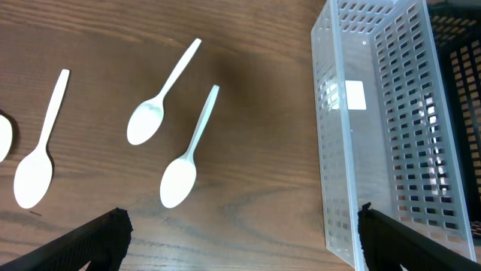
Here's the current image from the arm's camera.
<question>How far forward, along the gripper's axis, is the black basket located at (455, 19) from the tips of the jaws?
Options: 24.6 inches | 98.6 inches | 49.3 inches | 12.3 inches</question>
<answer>12.3 inches</answer>
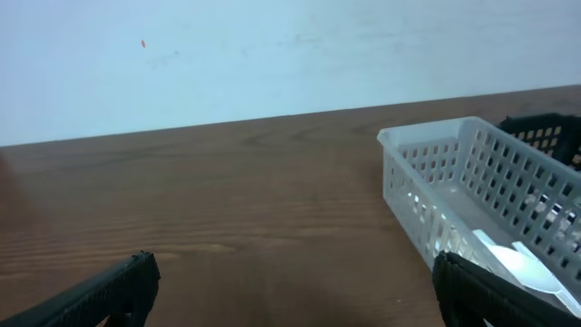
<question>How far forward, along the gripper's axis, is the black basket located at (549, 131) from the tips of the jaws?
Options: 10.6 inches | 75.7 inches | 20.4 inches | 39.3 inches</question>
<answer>10.6 inches</answer>
